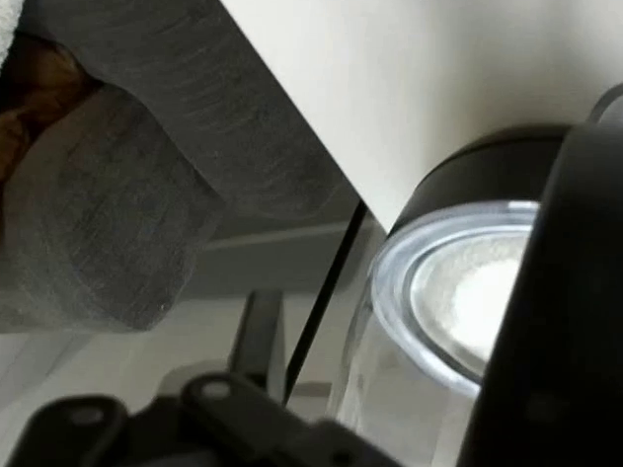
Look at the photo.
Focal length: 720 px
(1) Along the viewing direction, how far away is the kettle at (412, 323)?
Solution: About 327 millimeters.
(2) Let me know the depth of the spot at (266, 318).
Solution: Around 141 millimeters.
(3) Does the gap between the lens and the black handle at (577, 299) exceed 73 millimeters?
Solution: yes
